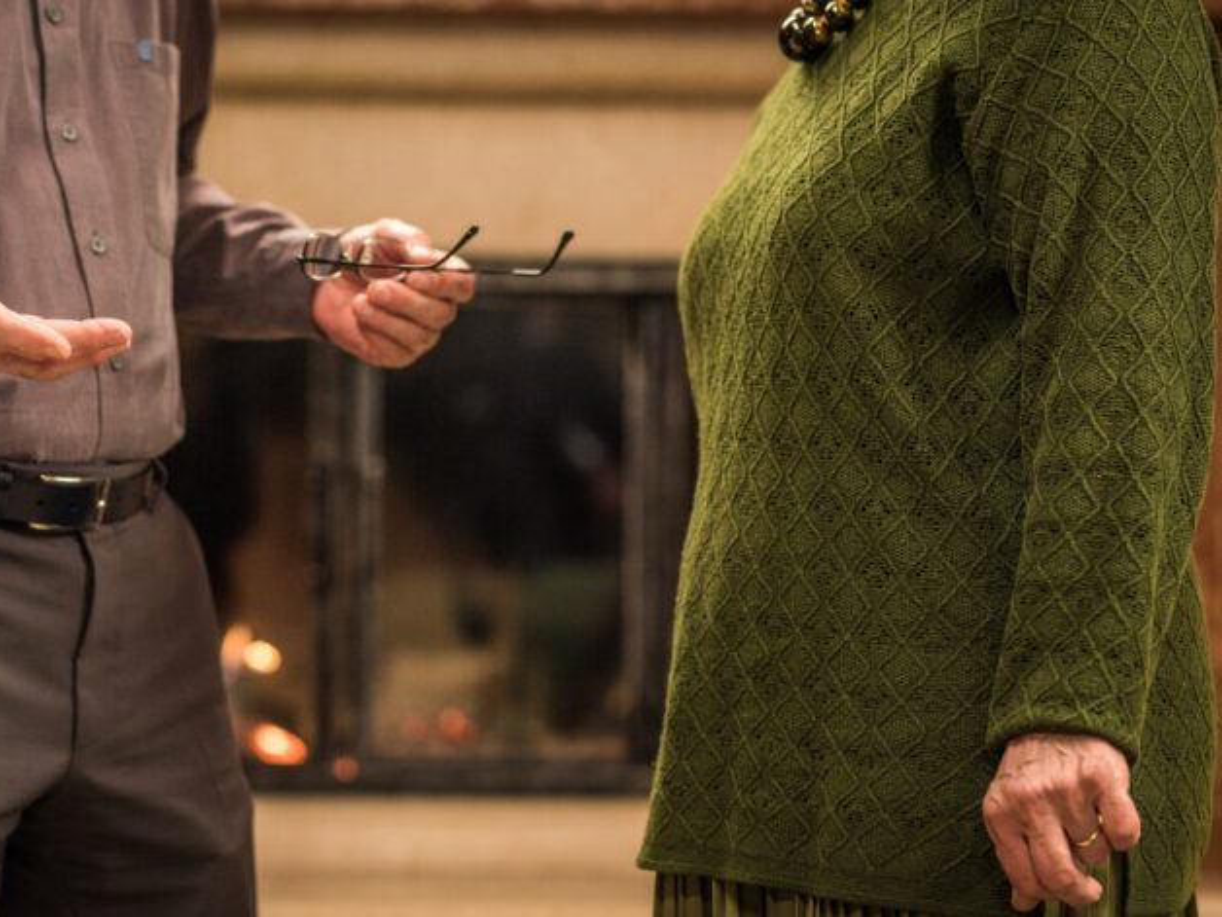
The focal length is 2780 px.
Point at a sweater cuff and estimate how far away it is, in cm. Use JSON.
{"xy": [1061, 727], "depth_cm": 168.0}
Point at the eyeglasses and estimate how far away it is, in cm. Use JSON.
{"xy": [370, 269], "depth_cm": 212.9}
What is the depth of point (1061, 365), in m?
1.699
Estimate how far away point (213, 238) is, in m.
2.212
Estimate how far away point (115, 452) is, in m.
1.994
